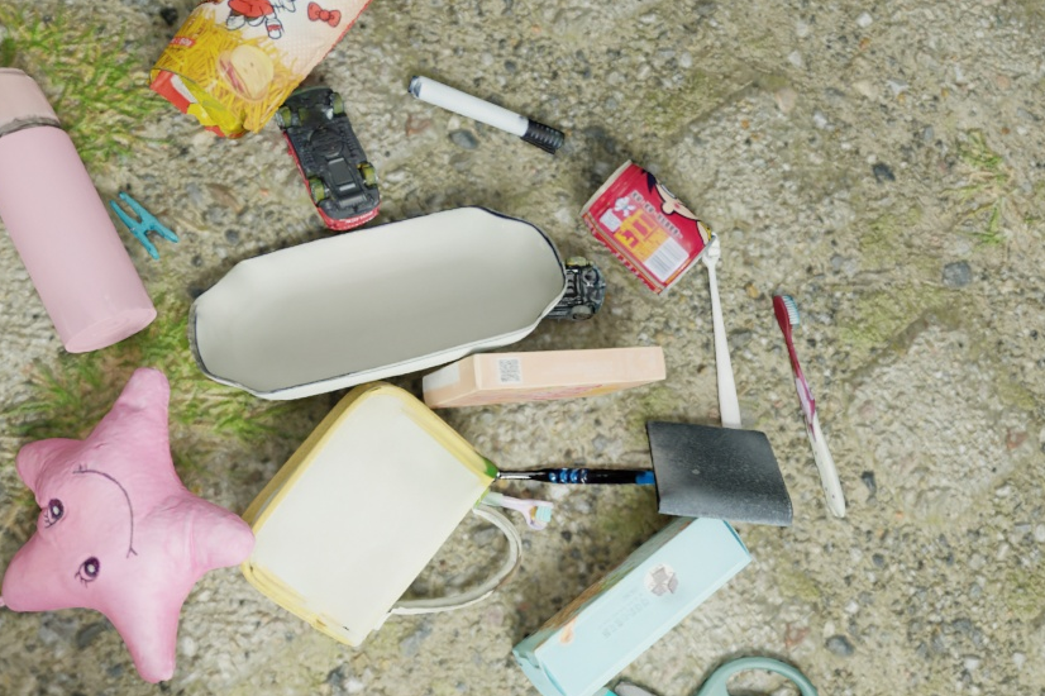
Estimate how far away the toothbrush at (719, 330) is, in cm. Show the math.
Opposite edges: (712, 233), (735, 428)
Real span parallel to the image plane ≈ 15.8 cm
Span in the image = √((735 - 712)² + (428 - 233)²) = 196 px
Focal length ≈ 1160 px
Distance = focal length · real span / span in the image = 1160 · 15.8 / 196 = 93.5 cm
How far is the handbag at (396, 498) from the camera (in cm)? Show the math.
Opposite edges: (460, 434), (300, 618)
Real span parallel to the image plane ≈ 17.2 cm
Span in the image = √((460 - 300)² + (618 - 434)²) = 244 px
Distance = focal length · real span / span in the image = 1160 · 17.2 / 244 = 81.8 cm
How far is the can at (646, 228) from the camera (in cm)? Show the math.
Opposite edges: (601, 186), (690, 268)
Real span parallel to the image plane ≈ 9.6 cm
Span in the image = √((690 - 601)² + (268 - 186)²) = 121 px
Distance = focal length · real span / span in the image = 1160 · 9.6 / 121 = 92.0 cm
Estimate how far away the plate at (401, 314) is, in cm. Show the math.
Opposite edges: (191, 348), (563, 262)
Real span parallel to the image plane ≈ 27.2 cm
Span in the image = √((563 - 191)² + (348 - 262)²) = 382 px
Distance = focal length · real span / span in the image = 1160 · 27.2 / 382 = 82.6 cm
